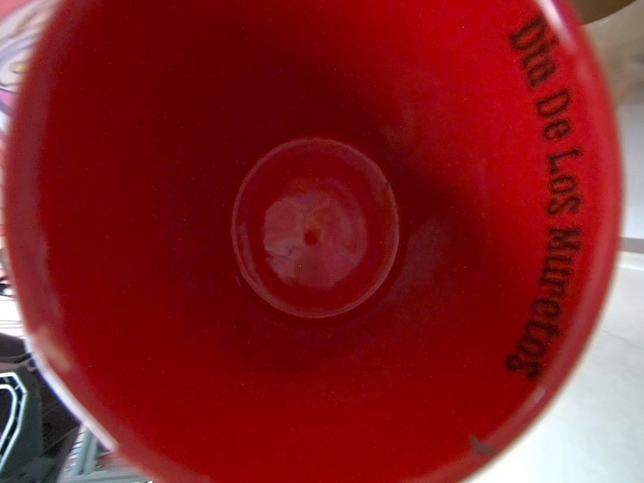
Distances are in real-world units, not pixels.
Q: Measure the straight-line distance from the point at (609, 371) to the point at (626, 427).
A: approximately 31 mm
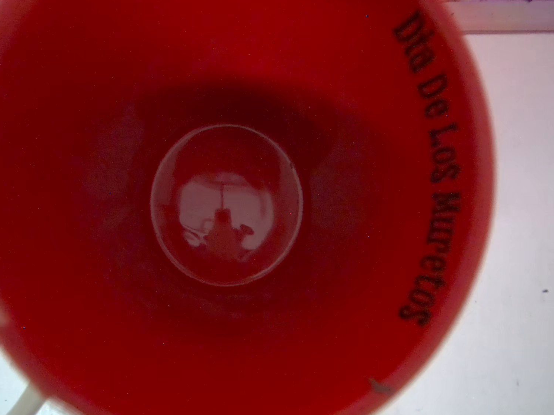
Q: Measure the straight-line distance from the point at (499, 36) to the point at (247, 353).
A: approximately 229 mm
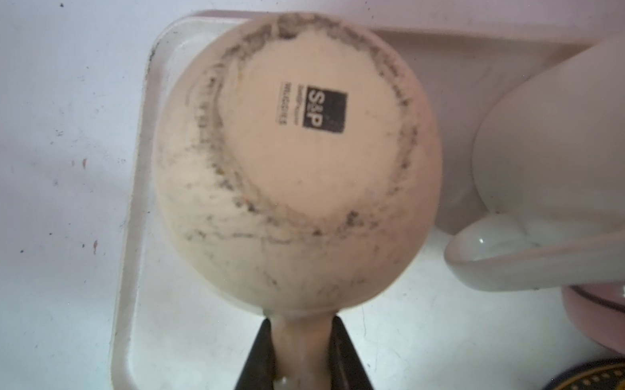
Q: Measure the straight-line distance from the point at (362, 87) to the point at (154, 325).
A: approximately 216 mm
